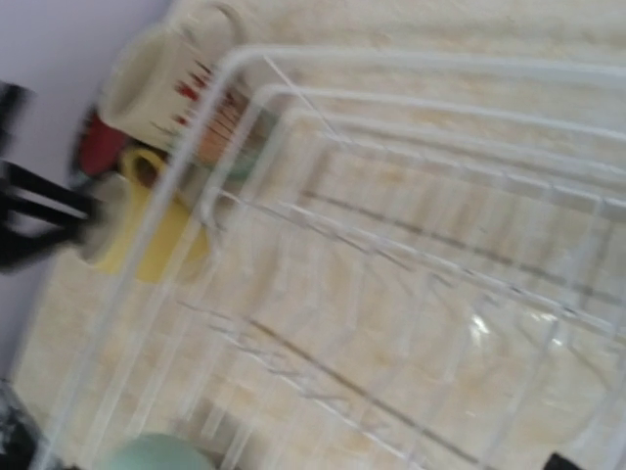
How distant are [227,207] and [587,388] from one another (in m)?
0.34

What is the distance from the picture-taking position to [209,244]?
45.9cm

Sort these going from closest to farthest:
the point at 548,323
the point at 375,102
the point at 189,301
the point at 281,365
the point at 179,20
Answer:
the point at 548,323 < the point at 281,365 < the point at 375,102 < the point at 189,301 < the point at 179,20

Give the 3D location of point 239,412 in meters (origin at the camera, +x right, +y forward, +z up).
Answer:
(-0.053, 0.369, -0.136)

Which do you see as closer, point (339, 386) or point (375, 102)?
point (339, 386)

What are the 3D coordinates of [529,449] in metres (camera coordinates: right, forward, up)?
(0.118, 0.240, -0.114)

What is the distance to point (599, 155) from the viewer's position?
268 mm

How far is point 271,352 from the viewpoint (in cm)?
37.1

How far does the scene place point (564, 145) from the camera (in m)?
0.28

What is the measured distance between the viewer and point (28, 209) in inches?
14.65

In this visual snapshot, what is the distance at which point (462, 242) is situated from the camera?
306 millimetres

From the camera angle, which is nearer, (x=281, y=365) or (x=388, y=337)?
(x=388, y=337)

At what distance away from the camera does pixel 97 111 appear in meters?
0.61

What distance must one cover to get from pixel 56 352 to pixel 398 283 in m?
0.48

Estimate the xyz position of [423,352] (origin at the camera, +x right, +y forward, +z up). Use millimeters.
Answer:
(70, 298, -72)

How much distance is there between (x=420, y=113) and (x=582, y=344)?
0.20 m

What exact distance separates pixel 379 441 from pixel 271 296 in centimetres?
14.7

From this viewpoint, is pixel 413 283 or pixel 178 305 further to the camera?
pixel 178 305

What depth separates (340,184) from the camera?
0.39 m

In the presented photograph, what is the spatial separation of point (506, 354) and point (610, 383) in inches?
2.34

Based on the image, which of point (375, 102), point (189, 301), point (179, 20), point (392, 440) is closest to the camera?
point (392, 440)

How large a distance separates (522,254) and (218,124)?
25.1 centimetres

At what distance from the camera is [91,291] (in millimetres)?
576
